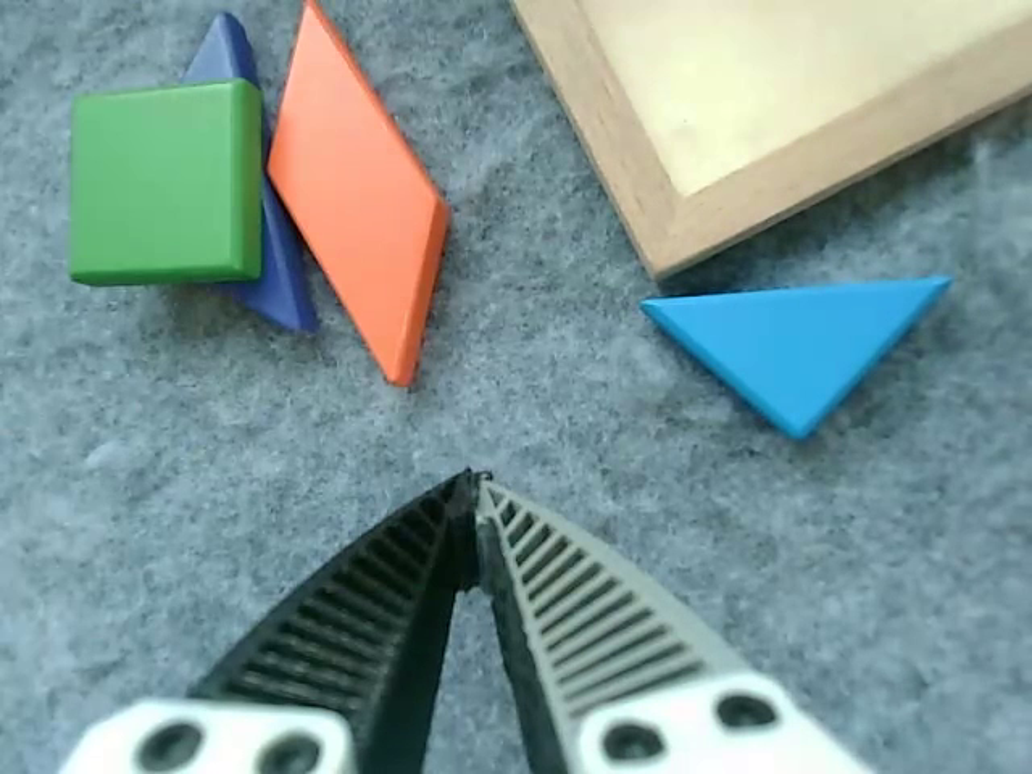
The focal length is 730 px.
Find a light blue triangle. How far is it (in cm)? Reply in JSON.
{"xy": [800, 331], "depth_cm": 11.3}
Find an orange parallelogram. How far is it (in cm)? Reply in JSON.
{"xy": [355, 184], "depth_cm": 12.9}
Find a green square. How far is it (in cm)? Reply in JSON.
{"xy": [165, 181], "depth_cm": 12.8}
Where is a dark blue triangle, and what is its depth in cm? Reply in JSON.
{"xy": [278, 265], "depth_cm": 13.2}
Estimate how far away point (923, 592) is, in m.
0.116
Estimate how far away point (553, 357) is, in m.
0.129
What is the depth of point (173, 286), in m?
0.144
